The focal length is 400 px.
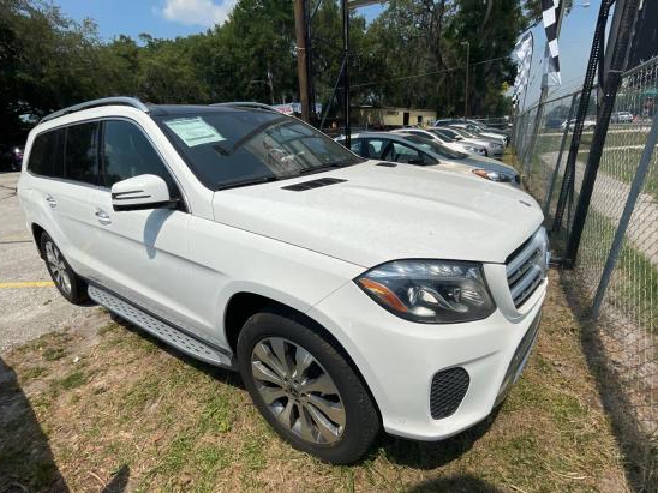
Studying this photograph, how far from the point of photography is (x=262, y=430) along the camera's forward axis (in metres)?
2.33

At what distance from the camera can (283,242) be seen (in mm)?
1805

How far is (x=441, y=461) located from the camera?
206cm

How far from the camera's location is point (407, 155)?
730 centimetres

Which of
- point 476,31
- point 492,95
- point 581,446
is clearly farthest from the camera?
point 492,95

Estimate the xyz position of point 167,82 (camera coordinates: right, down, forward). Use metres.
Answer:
(-17.37, -17.70, 42.90)

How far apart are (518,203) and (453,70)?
44721 mm

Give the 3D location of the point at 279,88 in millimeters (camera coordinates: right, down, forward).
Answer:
(-6159, -19602, 49269)

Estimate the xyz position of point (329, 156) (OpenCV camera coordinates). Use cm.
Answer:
(0, -70, 311)

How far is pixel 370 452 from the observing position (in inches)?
83.5

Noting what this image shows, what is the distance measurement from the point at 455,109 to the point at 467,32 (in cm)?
1444

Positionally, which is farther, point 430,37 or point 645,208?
point 430,37

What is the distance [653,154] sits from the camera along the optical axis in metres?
2.70

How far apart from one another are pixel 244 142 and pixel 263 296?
1.20 m

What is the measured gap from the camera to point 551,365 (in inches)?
109

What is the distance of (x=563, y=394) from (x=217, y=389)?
2.22 m

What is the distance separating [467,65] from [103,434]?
4159 cm

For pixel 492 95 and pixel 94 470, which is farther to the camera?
pixel 492 95

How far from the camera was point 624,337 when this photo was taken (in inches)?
116

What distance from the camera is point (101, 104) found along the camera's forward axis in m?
2.90

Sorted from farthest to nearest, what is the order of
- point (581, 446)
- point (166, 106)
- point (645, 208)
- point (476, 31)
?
point (476, 31) → point (645, 208) → point (166, 106) → point (581, 446)

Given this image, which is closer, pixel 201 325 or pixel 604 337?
pixel 201 325

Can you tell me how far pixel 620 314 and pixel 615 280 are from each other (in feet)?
1.24
